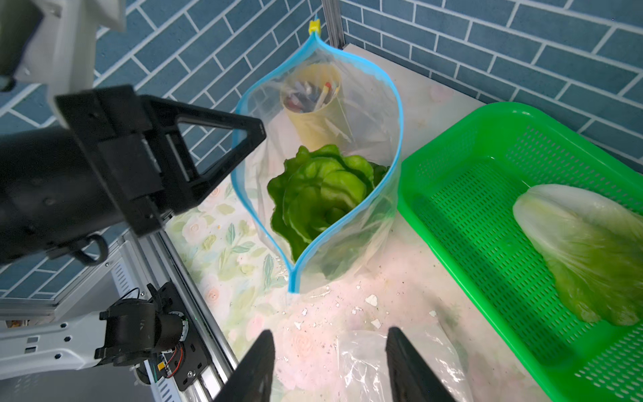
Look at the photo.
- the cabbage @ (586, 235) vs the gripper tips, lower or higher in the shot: higher
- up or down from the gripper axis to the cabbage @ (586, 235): down
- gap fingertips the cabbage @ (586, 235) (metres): 0.40
